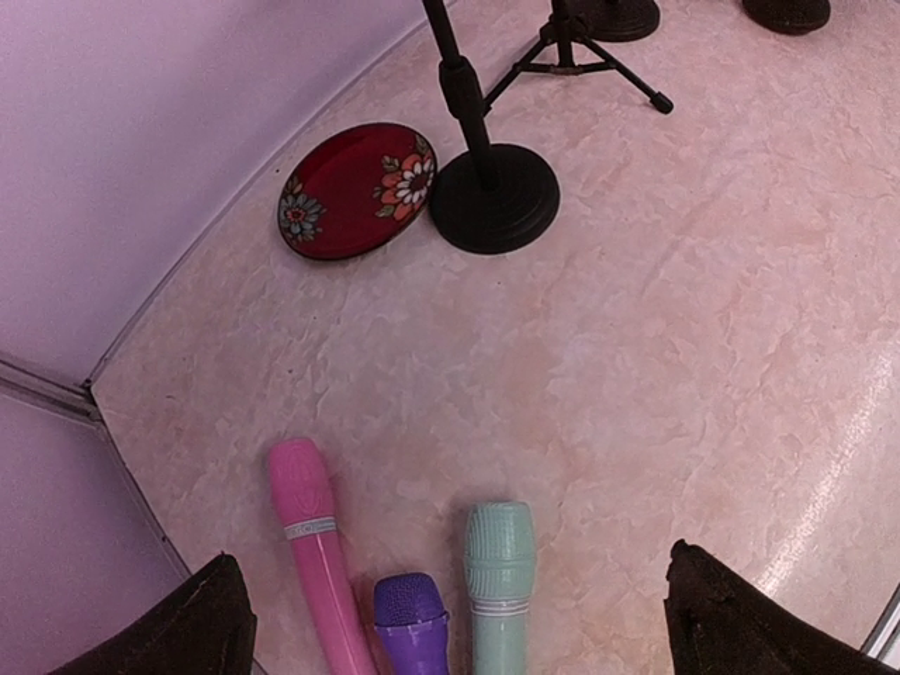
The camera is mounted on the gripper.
### Tell me if the red flowered plate at pixel [355, 193] is on the right or left side of the gripper as shown in the photo. Return JSON.
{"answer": "left"}

### gripper needs to avoid the black stand at pixel [564, 28] — move left or right? Return JSON.
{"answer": "left"}

### Toward the black stand at pixel [564, 28], does the red flowered plate at pixel [355, 193] need to move up or down in the image? Return JSON.
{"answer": "up"}

